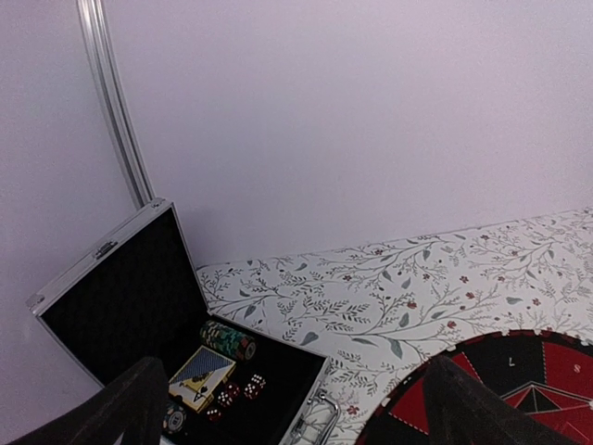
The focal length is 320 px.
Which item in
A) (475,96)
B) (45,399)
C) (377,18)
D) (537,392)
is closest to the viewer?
(45,399)

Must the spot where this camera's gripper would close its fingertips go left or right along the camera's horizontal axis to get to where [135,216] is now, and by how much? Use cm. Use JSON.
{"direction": "left", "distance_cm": 18.5}

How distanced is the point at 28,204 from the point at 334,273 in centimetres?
48.9

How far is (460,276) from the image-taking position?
503mm

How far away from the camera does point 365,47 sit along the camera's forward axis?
432 mm

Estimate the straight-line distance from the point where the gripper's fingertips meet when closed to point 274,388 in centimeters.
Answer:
32.8

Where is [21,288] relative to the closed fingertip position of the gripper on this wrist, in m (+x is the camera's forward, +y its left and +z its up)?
(0.148, 0.288, -0.022)

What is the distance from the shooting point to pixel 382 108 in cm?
48.3

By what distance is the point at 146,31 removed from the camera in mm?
400

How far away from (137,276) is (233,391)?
192 millimetres

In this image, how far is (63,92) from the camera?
1.080 feet

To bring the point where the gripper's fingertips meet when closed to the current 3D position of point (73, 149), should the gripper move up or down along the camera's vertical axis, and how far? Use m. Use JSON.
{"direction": "up", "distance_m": 0.147}

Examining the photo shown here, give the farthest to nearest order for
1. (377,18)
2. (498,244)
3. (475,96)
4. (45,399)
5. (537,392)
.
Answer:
(498,244) → (475,96) → (377,18) → (537,392) → (45,399)

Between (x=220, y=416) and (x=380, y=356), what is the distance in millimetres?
232

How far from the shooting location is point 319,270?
57.9 cm

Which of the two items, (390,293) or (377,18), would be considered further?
(390,293)

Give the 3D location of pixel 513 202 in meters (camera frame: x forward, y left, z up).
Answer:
(0.581, -0.485, 0.035)

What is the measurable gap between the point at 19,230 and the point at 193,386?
289mm

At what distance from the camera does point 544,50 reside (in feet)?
1.347

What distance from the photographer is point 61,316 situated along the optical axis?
0.244 meters

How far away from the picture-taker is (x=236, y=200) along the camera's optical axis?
561mm

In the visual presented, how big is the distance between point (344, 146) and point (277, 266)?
0.259 m

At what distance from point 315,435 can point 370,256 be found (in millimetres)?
352

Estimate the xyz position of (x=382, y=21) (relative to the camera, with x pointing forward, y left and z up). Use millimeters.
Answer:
(410, -136, 303)

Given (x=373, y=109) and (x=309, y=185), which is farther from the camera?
(x=309, y=185)

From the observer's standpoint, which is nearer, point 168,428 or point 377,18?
point 168,428

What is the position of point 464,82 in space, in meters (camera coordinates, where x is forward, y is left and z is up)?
(0.455, -0.294, 0.235)
